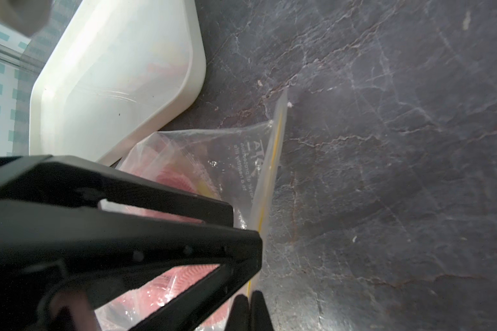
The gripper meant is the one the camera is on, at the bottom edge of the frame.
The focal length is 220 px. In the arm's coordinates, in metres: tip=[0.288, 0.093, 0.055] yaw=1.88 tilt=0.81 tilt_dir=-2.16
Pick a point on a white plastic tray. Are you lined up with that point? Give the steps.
White plastic tray: at (120, 77)
Where the gripper would land if it went straight down: (289, 285)
Offset right in the picture ≈ -0.210 m
Offset up in the picture ≈ 0.197 m
Picture right, in the arm's axes = (cos(yaw), sin(yaw)) = (cos(1.88), sin(1.88)) = (-0.304, 0.953)
Picture up, in the arm's axes = (-sin(yaw), cos(yaw)) = (-0.953, -0.304)
Move = offset right × picture right + offset up × picture up = -0.210 × (-0.304, 0.953) + 0.197 × (-0.953, -0.304) = (-0.124, -0.260) m
Goal = tip + move = (0.288, 0.093) + (-0.124, -0.260) = (0.164, -0.167) m
Length of the move = √((-0.124)² + (-0.260)²) = 0.288 m
Lined up (within 0.02 m)? 0.288 ≥ 0.02, so no
